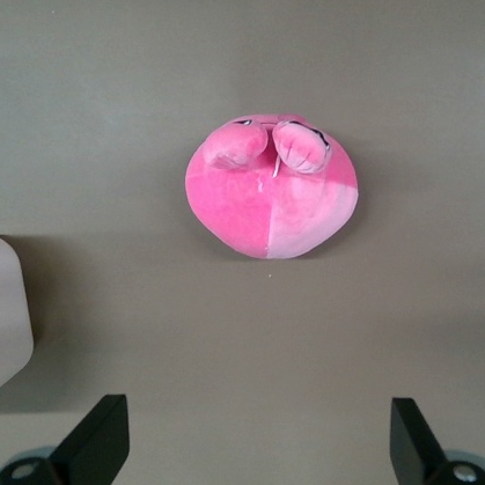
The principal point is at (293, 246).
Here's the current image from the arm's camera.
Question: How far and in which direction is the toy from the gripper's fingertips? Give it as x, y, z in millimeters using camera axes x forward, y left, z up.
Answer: (258, 10, 119)

